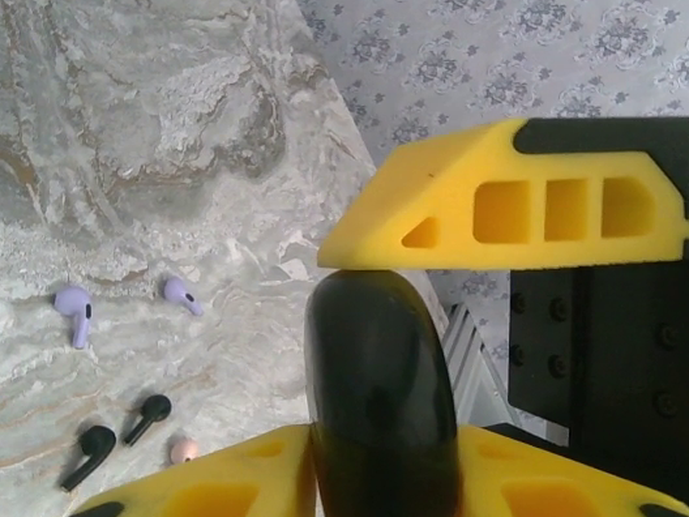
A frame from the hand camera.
what depth is the spot at pixel (342, 255) at
Options: 55 mm | 85 mm | 36 mm | 23 mm
Answer: 85 mm
Distance from camera: which is greater, the spot at pixel (77, 161) or the spot at pixel (29, 431)?
Options: the spot at pixel (77, 161) | the spot at pixel (29, 431)
Answer: the spot at pixel (77, 161)
For this image, is the spot at pixel (60, 351) less than 600 mm away from the camera?
Options: Yes | No
Answer: Yes
Depth estimate for the spot at pixel (34, 298), please.
Options: 477 mm | 850 mm | 268 mm
Answer: 268 mm
From this vantage point, how far off is the spot at pixel (124, 353)?
Options: 204 mm | 439 mm | 139 mm | 299 mm
Answer: 299 mm
Please compute the straight-line distance between the spot at pixel (124, 353) and the spot at pixel (34, 298).
Options: 56 mm | 158 mm | 94 mm | 33 mm
Answer: 56 mm
How distant is the spot at pixel (342, 255) from the spot at pixel (29, 431)?
Options: 237 mm | 505 mm | 111 mm | 1075 mm
Answer: 237 mm
What's the distance to the spot at pixel (265, 424) from the camera position?
Options: 369 mm | 119 mm | 210 mm
Answer: 369 mm
